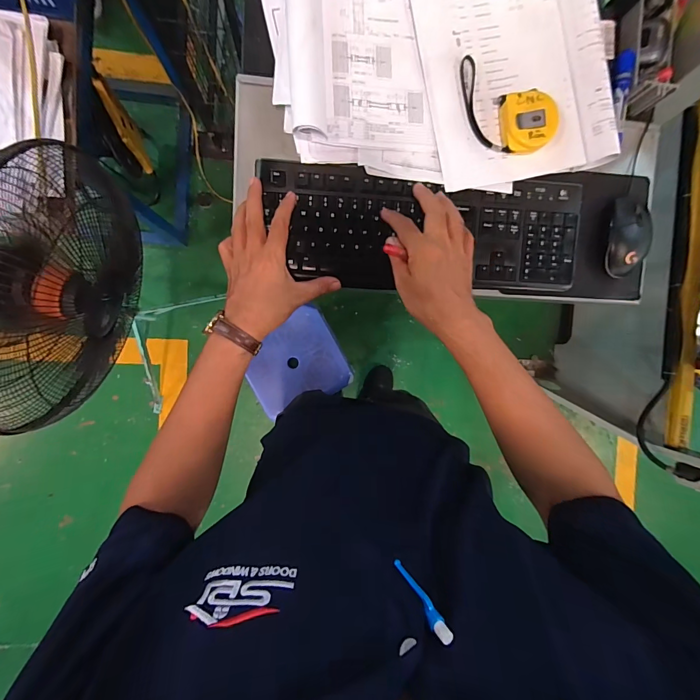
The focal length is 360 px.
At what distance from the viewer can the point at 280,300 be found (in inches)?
17.01

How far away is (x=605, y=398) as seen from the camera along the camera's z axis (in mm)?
1407

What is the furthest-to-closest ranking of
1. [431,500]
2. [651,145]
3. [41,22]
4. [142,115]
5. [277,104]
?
1. [142,115]
2. [41,22]
3. [651,145]
4. [277,104]
5. [431,500]

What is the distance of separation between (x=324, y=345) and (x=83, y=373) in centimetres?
56.5

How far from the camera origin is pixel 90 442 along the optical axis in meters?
1.537

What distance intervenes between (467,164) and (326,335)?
2.021 feet

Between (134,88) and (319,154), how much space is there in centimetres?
157.0

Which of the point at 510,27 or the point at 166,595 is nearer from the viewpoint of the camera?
the point at 166,595

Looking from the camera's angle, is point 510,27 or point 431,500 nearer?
point 431,500

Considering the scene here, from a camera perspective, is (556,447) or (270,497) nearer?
(270,497)

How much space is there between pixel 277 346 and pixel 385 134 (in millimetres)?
649

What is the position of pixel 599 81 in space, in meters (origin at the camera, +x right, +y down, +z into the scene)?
(0.330, -0.355, 0.475)

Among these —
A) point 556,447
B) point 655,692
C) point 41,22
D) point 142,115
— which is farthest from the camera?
point 142,115

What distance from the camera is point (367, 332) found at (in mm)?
1611

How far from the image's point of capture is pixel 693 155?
1.104m

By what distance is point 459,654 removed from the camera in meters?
0.189

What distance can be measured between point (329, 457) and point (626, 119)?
25.77 inches

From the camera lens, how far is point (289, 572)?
0.795ft

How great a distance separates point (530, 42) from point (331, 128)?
0.977ft

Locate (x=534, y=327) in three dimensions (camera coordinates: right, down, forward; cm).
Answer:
(91.1, -11.0, 177.3)

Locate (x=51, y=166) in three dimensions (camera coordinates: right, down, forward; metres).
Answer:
(-0.565, -0.347, 0.680)

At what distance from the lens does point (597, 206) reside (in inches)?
21.13

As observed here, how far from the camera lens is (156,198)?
4.768 feet
